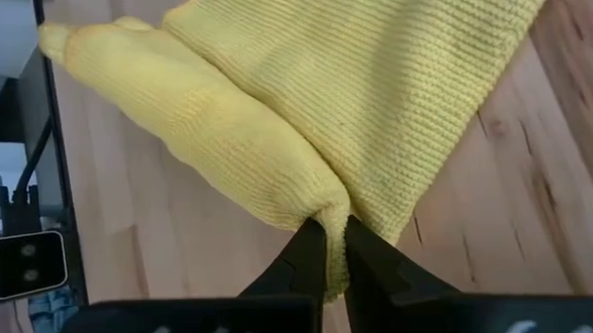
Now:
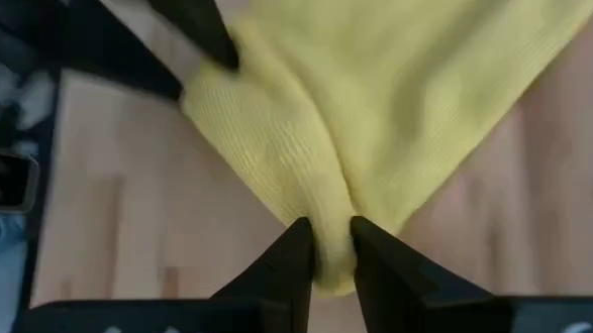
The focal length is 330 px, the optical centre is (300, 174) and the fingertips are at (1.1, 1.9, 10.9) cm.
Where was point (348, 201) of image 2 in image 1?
[345, 197]
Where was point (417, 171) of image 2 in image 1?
[417, 145]
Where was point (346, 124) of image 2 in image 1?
[320, 113]
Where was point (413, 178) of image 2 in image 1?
[413, 154]
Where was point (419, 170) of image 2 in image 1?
[419, 143]
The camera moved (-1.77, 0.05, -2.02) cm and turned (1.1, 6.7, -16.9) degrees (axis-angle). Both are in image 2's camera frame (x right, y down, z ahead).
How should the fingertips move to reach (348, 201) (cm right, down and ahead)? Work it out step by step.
In image 1: (345, 197)
Lens distortion: small
Corrected for the turn = (345, 197) rotated by (-1.1, -6.7, 16.9) degrees = (297, 209)
Shift in x = 297 − 348 = -51 px
Pixels from centre = 297 − 300 = -3 px
Depth = (focal length × move right − pixels from centre × move ahead) ÷ shift = (330 × (-1.77) − (-3) × (-2.02)) ÷ (-51) = (-584.1 − 6.06) ÷ (-51) = -590.16 ÷ (-51) = 11.6 cm
Right of the camera = (x − centre x) × depth ÷ focal length = (348 − 300) × 11.6 ÷ 330 = 1.7 cm
Down from the camera = (y − centre y) × depth ÷ focal length = (201 − 174) × 11.6 ÷ 330 = 0.9 cm
Offset = (right, down, depth) − fingertips = (1.7, 0.9, 11.6) − (1.1, 1.9, 10.9) = (0.6, -1.0, 0.7) cm
Is that point where the fingertips would close? maybe
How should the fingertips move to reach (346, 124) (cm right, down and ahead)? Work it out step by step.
In image 1: (320, 113)
Lens distortion: small
Corrected for the turn = (320, 113) rotated by (-1.1, -6.7, 16.9) degrees = (298, 122)
Shift in x = 298 − 346 = -48 px
Pixels from centre = 298 − 300 = -2 px
Depth = (focal length × move right − pixels from centre × move ahead) ÷ shift = (330 × (-1.77) − (-2) × (-2.02)) ÷ (-48) = (-584.1 − 4.04) ÷ (-48) = -588.14 ÷ (-48) = 12.3 cm
Right of the camera = (x − centre x) × depth ÷ focal length = (346 − 300) × 12.3 ÷ 330 = 1.7 cm
Down from the camera = (y − centre y) × depth ÷ focal length = (124 − 174) × 12.3 ÷ 330 = -1.9 cm
Offset = (right, down, depth) − fingertips = (1.7, -1.9, 12.3) − (1.1, 1.9, 10.9) = (0.6, -3.8, 1.4) cm
Is that point where the fingertips would close? no
